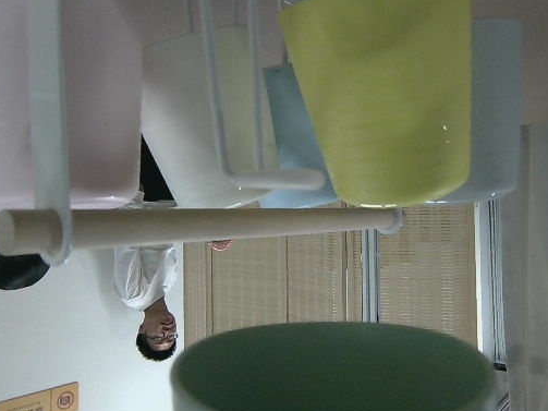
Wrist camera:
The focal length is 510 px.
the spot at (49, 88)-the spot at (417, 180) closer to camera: spot at (49, 88)
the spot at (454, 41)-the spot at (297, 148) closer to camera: spot at (454, 41)
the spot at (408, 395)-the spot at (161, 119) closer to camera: spot at (408, 395)
